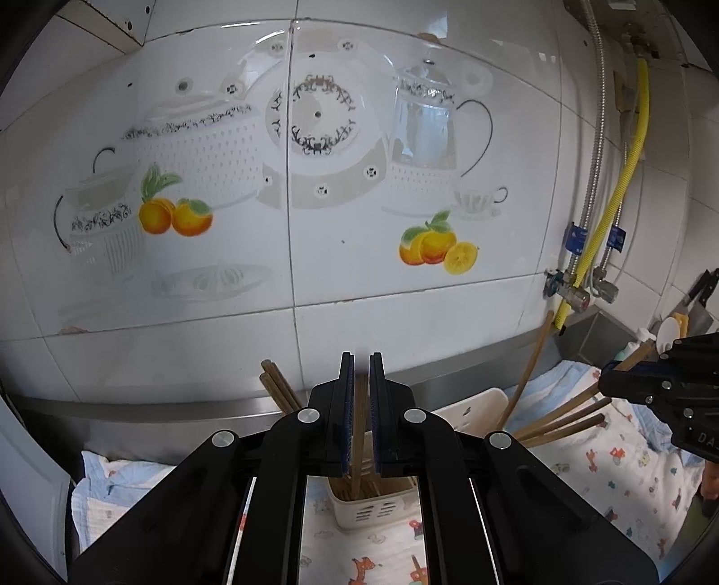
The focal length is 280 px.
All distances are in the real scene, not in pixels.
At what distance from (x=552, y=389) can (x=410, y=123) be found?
20.33 inches

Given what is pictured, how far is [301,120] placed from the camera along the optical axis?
0.175 m

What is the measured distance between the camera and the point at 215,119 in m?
0.152

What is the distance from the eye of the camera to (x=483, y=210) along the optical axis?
0.266m

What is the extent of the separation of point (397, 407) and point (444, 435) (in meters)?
0.020

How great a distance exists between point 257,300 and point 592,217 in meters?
0.509

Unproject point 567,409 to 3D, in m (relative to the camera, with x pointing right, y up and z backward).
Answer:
(0.172, -0.099, -0.169)

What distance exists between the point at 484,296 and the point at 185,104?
371 millimetres

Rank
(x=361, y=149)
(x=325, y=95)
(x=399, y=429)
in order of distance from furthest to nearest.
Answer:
(x=361, y=149)
(x=325, y=95)
(x=399, y=429)

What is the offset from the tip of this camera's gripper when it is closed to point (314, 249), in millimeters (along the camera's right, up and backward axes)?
(-40, 70, -97)

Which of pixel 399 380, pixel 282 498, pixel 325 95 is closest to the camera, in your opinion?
pixel 282 498

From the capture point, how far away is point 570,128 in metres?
0.251

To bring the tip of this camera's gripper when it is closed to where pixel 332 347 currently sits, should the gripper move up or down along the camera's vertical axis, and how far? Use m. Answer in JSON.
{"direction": "down", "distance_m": 0.024}

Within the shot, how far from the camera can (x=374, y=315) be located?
0.281 metres

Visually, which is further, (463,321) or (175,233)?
(463,321)

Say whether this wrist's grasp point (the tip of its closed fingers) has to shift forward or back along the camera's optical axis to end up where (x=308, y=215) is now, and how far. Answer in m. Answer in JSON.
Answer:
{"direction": "forward", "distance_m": 0.082}

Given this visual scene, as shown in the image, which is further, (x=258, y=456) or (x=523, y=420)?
(x=523, y=420)

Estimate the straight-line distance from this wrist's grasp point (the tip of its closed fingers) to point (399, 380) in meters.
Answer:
0.207

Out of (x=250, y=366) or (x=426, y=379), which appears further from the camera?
(x=426, y=379)

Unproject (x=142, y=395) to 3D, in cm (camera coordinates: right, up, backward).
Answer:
(-25.8, -12.2, -23.0)

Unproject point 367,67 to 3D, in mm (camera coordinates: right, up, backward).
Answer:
(4, 177, -167)

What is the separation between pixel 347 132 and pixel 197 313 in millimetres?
199

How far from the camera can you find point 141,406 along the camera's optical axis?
230 millimetres

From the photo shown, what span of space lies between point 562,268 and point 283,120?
0.442 metres

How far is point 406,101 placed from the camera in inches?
7.50

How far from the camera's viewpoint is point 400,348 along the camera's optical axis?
0.317 metres

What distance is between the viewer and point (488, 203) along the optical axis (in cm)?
26.4
